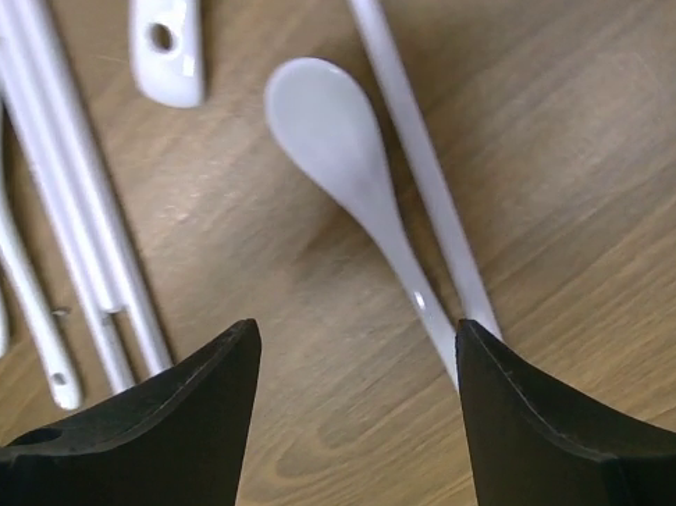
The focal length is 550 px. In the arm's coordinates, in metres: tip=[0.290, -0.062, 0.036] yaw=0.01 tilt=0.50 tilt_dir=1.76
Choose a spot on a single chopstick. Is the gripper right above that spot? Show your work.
Single chopstick: at (402, 120)
Going straight down, the gripper lands at: (365, 298)
Offset right in the image ≈ 0.012 m
Offset up in the image ≈ 0.054 m
Image right, in the arm's axes = (cos(yaw), sin(yaw)) = (cos(0.01), sin(0.01)) = (1.000, 0.010)
Image up, in the arm's axes = (-sin(yaw), cos(yaw)) = (-0.010, 1.000)
Move = offset right * image right + offset up * image up = 0.012 * (1.000, 0.010) + 0.054 * (-0.010, 1.000) = (0.011, 0.054) m
Target = tip + move = (0.290, -0.062) + (0.011, 0.054) = (0.301, -0.008) m
Length of the move = sqrt(0.011^2 + 0.054^2) = 0.055 m
Lined up (within 0.02 m)? 0.055 >= 0.02, so no
